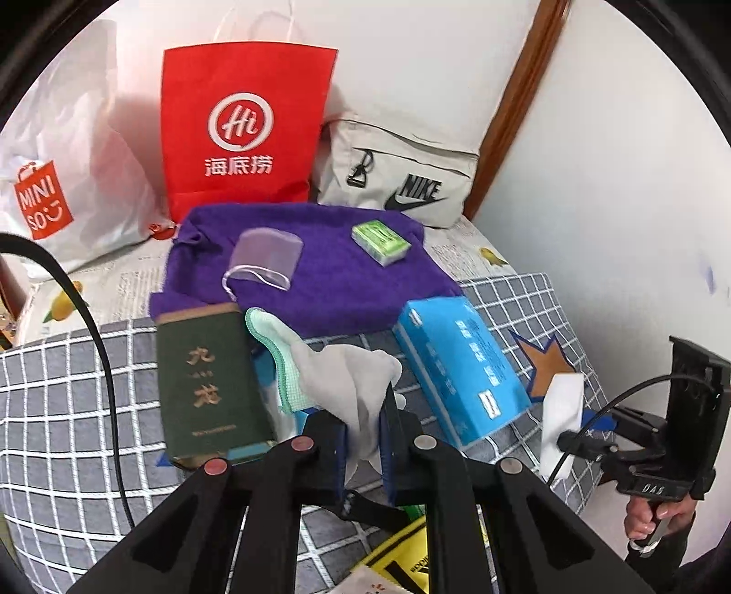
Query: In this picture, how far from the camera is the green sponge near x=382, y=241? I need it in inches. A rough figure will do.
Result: About 15 inches.
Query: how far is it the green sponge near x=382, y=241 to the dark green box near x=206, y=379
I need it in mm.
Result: About 298 millimetres.
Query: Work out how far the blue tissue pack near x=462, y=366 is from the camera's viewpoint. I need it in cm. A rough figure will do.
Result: About 25 centimetres.
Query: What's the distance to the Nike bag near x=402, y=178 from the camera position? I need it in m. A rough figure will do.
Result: About 0.42 metres.
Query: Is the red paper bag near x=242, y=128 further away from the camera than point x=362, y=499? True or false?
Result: True.
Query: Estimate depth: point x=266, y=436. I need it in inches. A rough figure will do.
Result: About 6 inches.
